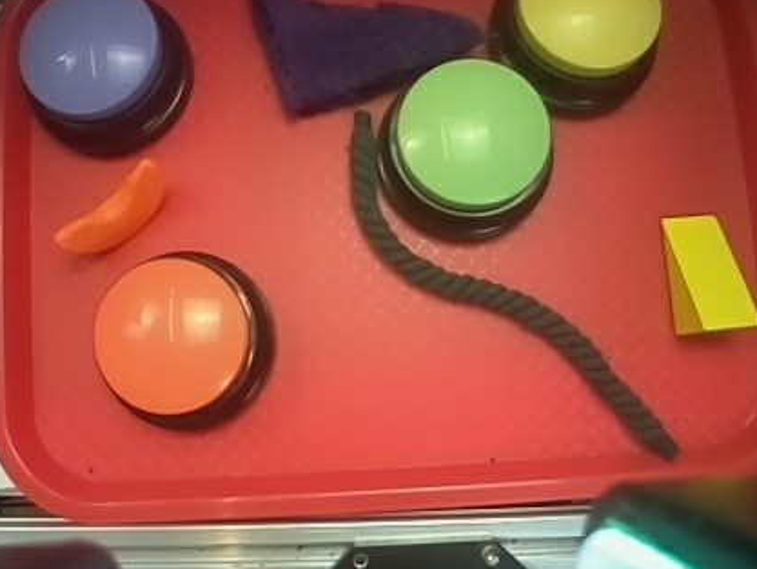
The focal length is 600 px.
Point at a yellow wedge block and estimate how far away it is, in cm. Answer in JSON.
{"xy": [707, 275], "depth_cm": 29.5}
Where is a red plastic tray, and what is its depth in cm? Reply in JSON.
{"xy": [363, 449], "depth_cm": 30.7}
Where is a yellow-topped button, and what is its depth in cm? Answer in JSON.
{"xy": [589, 8], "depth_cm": 27.6}
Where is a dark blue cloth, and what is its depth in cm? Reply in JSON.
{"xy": [344, 40], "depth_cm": 30.5}
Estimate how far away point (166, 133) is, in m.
0.32
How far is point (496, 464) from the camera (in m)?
0.31
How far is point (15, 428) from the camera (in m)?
0.30
